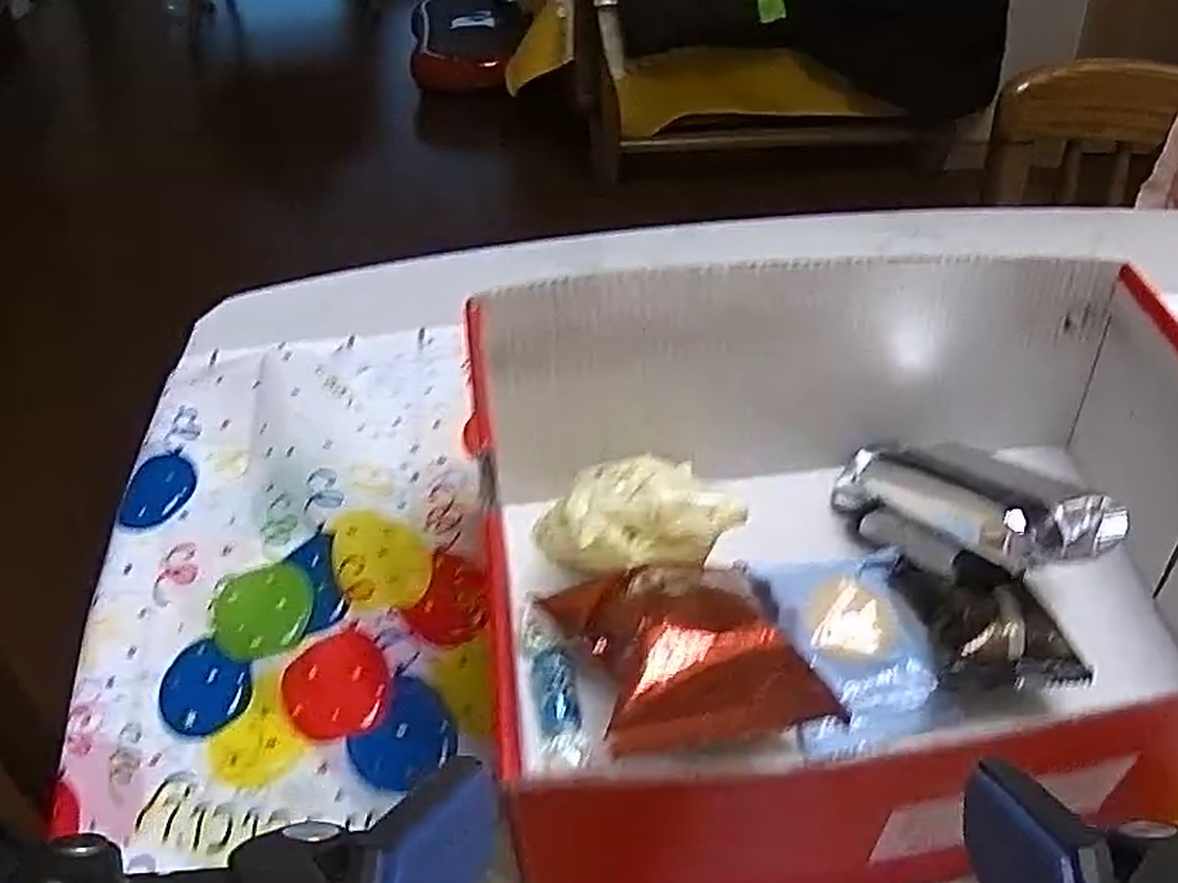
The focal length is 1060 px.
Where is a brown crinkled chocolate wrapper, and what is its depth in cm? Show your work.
Pixel: (699, 663)
Edges: (675, 564), (707, 742)
Size in pixels = sqrt((707 - 675)^2 + (742 - 564)^2) = 181 px
Actual size: about 6.3 cm
Distance from the camera = focal length * actual size / size in pixels = 1060 * 6.3 / 181 = 36.9 cm
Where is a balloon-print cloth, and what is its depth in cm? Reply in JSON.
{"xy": [284, 638], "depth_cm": 38.8}
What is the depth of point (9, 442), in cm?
148.3
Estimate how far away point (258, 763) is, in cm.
34.9
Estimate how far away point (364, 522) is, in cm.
42.9
